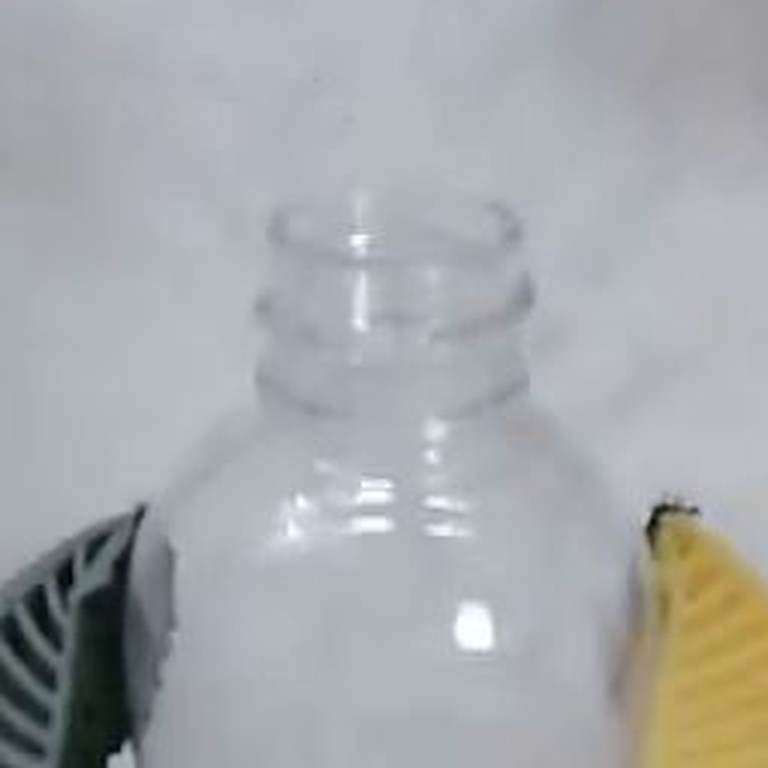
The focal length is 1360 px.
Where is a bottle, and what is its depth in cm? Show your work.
Pixel: (384, 612)
Edges: (131, 629), (630, 629)
Apparent size = 630 − 131 = 499 px
Physical size ≈ 4.2 cm
Distance = focal length × physical size ÷ apparent size = 1360 × 4.2 ÷ 499 = 11.4 cm
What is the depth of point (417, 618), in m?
0.113
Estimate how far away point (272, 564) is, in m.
0.115
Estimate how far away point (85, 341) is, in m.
0.204
